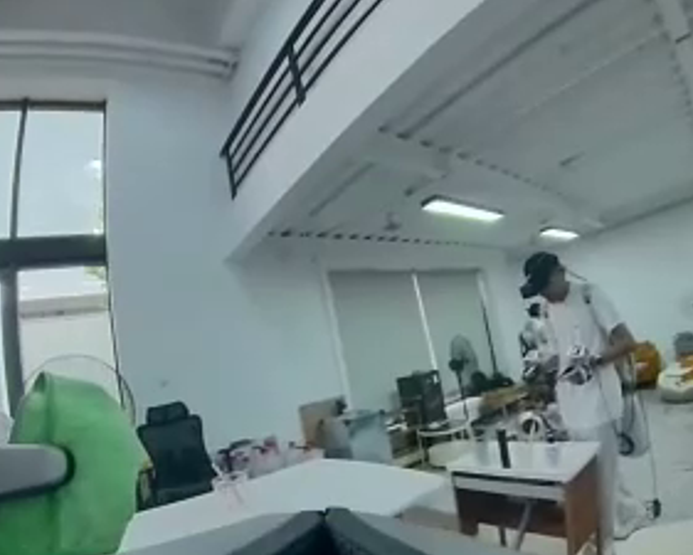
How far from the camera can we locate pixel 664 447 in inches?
105.32

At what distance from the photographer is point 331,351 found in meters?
4.282

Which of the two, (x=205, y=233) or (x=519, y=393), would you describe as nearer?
(x=205, y=233)

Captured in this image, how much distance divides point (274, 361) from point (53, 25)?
442.9 cm

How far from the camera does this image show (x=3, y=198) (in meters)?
2.967

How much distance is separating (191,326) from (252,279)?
85.7 cm

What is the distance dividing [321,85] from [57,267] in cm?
301.2

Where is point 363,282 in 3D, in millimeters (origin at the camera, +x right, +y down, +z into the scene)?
(229, 62, 4916)

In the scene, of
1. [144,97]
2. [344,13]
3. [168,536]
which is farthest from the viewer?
[144,97]

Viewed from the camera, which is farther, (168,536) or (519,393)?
(519,393)

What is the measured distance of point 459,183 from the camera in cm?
376.5

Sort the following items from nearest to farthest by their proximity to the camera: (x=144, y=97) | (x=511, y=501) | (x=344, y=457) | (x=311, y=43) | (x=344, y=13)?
(x=511, y=501)
(x=344, y=13)
(x=311, y=43)
(x=344, y=457)
(x=144, y=97)

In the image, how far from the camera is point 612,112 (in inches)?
108.37

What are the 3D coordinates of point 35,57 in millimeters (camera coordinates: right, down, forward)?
(-3242, -2478, 3033)

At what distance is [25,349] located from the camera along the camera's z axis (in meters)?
2.764

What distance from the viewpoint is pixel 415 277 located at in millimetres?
5450

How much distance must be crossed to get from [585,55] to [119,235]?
4.115 m

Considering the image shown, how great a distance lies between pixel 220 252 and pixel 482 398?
4.198 m

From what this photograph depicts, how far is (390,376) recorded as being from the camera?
185.43 inches

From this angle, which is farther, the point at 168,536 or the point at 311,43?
the point at 311,43

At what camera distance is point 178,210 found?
147.13 inches

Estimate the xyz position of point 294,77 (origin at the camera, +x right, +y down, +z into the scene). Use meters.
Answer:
(-0.401, -1.630, 2.888)

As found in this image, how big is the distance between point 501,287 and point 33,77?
287.72 inches
